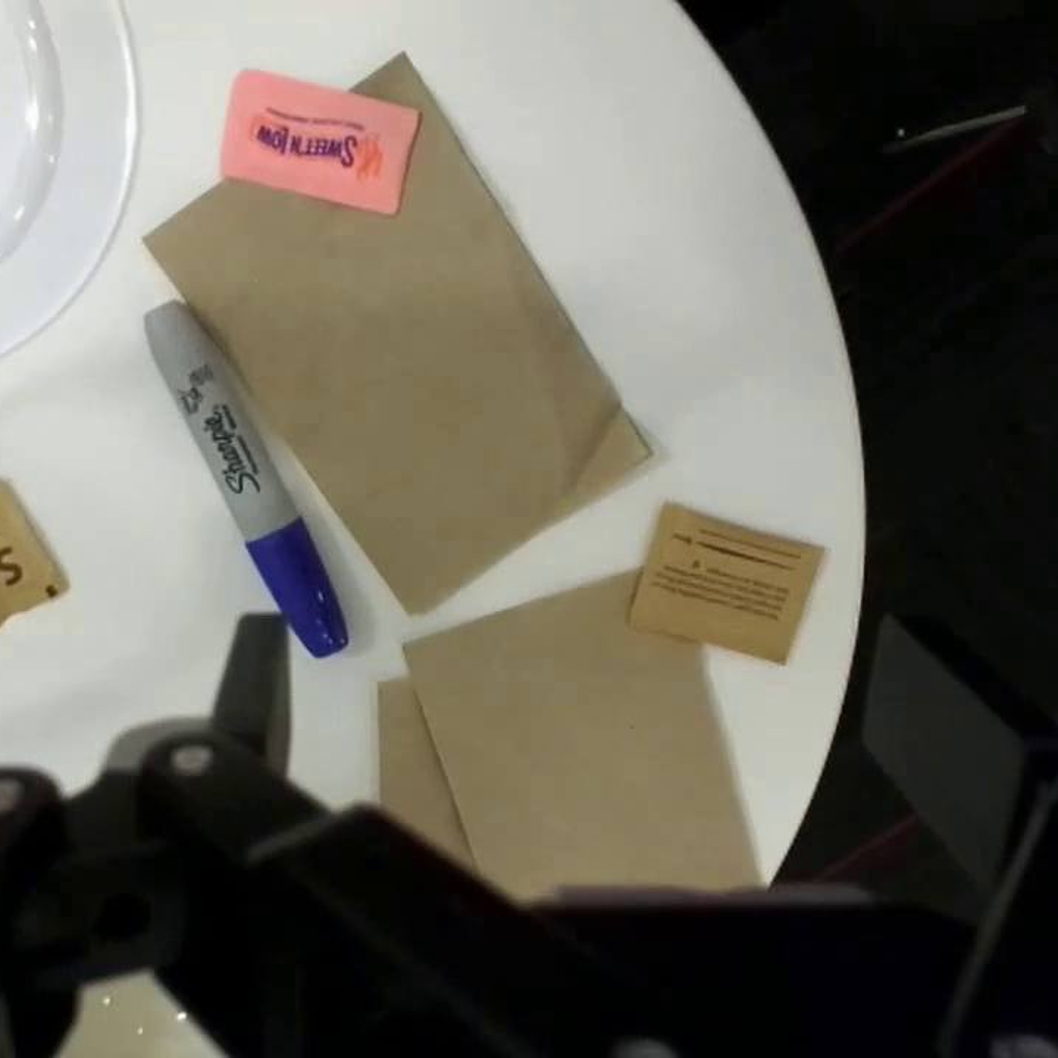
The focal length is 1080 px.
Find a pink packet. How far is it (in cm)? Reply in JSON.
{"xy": [321, 138], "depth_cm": 36.1}
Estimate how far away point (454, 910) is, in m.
0.086
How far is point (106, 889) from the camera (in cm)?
11.2
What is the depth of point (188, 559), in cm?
39.9
